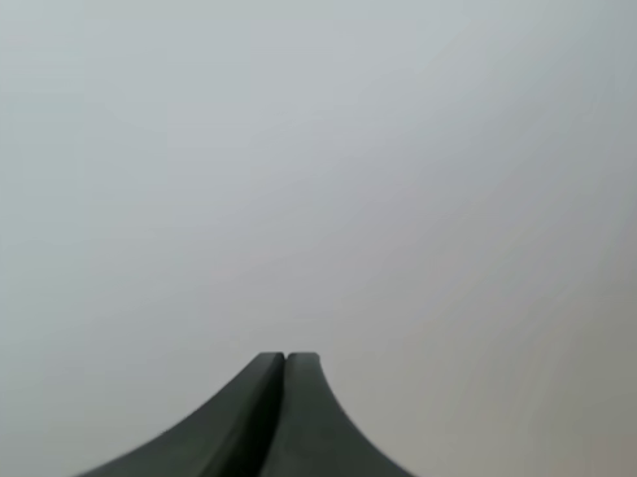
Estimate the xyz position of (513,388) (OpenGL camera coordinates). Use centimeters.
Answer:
(18.2, -14.1, -46.2)

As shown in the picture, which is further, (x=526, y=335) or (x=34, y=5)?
(x=34, y=5)

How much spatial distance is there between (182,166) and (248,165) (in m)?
0.067

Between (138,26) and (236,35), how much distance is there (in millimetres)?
105

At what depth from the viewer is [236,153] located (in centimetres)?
49.4

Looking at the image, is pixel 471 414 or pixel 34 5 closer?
pixel 471 414

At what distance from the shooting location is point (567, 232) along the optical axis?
44.9 cm

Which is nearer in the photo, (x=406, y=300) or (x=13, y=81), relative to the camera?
(x=406, y=300)

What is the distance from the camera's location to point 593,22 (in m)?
0.444

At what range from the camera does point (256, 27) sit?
496 mm

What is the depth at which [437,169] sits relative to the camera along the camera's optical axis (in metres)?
0.464

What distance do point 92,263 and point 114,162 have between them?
10.4 centimetres

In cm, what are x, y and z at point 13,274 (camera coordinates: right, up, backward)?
(-31.2, -3.7, -52.8)

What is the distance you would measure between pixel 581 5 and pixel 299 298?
1.230 feet

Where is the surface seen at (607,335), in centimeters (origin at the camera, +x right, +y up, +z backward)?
(26.6, -8.9, -44.8)

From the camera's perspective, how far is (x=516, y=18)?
455mm

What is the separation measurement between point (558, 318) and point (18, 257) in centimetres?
53.6

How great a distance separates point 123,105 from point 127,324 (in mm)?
220

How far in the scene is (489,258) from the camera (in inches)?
18.11

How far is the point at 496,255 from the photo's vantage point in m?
0.459

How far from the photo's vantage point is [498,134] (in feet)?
1.495
